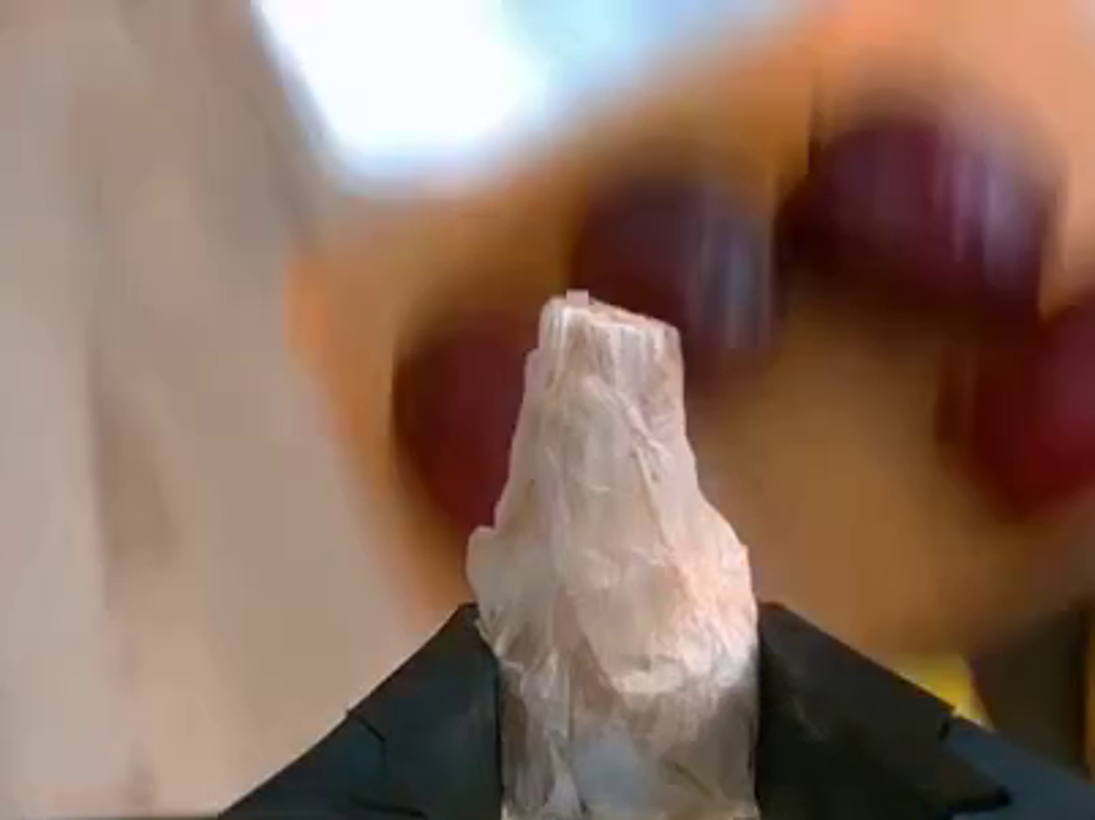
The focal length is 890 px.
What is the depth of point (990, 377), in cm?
24.2
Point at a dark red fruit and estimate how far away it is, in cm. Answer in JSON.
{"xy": [674, 260], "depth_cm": 26.2}
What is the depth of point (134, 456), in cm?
33.9
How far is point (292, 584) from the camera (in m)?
0.31
